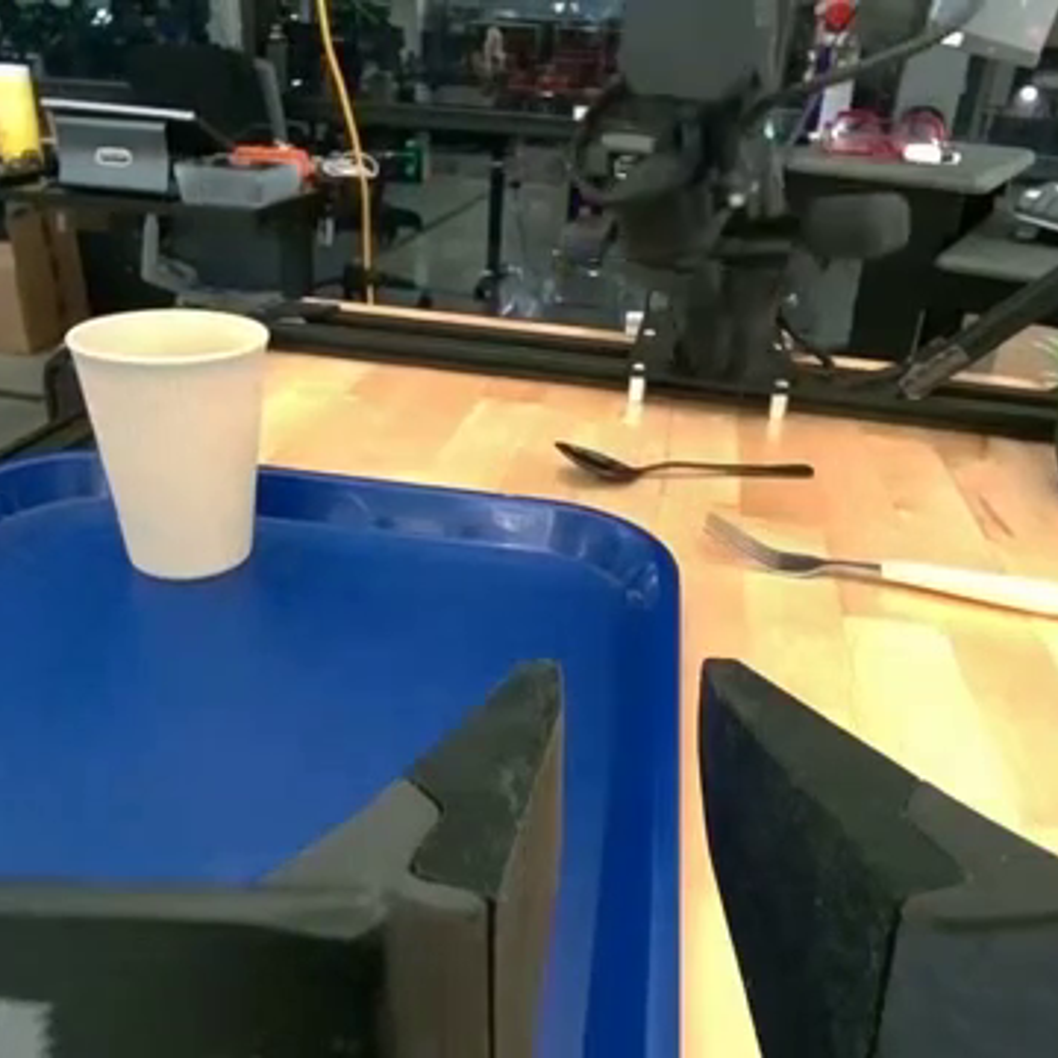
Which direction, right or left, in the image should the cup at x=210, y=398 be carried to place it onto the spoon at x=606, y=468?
right

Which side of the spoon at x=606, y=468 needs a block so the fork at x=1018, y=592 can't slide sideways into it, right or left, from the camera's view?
right

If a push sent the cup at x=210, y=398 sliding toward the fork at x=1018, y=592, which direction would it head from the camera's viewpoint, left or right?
right

